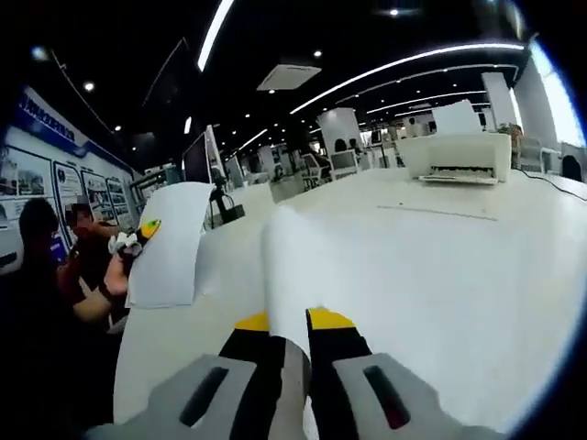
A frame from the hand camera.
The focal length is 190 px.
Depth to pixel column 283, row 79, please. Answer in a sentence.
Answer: Its depth is about 2.724 m.
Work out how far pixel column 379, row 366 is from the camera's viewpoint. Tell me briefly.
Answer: Somewhere near 0.051 m.
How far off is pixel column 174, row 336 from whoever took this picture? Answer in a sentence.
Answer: It's roughly 0.174 m from the lens.
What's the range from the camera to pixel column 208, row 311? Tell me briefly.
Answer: Roughly 0.218 m from the viewpoint.
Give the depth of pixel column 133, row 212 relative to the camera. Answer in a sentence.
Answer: I'd say 3.363 m.
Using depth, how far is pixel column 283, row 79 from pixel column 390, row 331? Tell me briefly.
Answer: 3.697 m or so.
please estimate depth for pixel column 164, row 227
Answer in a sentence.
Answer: I'd estimate 0.338 m.
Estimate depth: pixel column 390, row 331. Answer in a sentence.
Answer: The camera is 0.128 m from pixel column 390, row 331.
